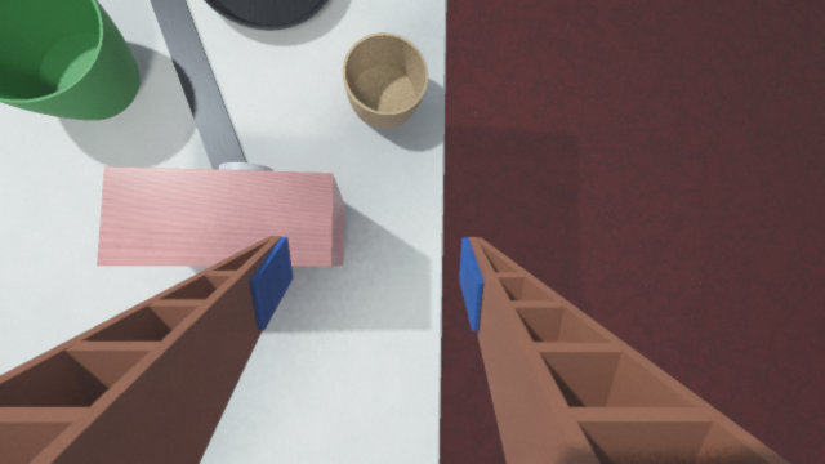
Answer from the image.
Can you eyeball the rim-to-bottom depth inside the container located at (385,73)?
Approximately 43 millimetres

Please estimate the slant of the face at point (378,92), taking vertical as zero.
Approximately 90°

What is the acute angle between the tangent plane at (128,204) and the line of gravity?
Approximately 90°

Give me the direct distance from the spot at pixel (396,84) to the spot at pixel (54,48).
Approximately 297 millimetres

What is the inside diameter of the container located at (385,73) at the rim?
Approximately 68 millimetres

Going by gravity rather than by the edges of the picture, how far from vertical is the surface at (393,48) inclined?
Approximately 4°

